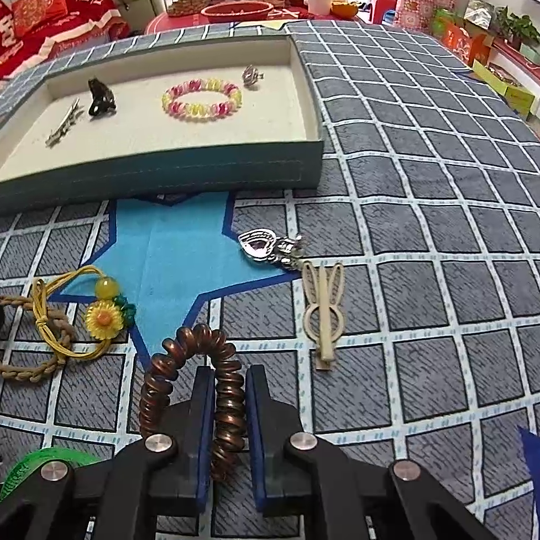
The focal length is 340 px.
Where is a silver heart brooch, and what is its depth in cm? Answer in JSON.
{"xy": [264, 245], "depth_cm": 17.0}
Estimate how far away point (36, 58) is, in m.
1.04
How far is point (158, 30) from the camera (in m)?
0.81
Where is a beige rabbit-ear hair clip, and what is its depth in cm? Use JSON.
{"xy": [324, 313], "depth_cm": 14.8}
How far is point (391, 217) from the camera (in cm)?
17.7
